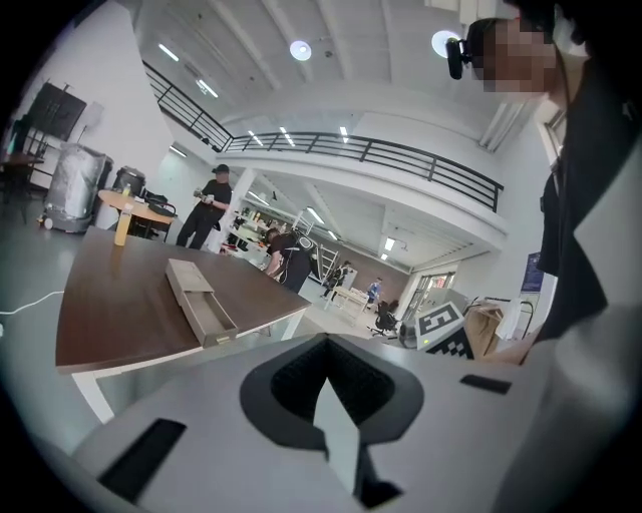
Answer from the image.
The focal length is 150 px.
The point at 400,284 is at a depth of 5.49 metres.
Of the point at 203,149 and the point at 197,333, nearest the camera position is the point at 197,333.
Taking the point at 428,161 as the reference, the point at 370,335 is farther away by 1.60 metres.
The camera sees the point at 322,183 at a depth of 2.53 metres.
